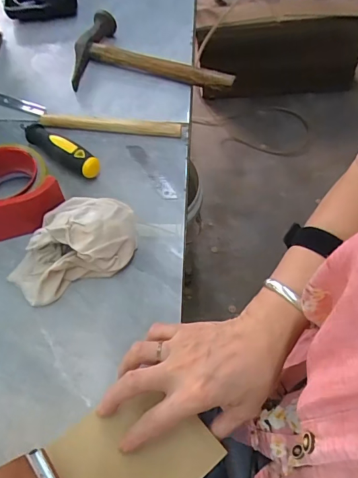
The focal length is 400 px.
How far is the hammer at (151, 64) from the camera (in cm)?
59.2
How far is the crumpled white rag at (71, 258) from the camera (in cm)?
43.3
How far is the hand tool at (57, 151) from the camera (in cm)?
50.0
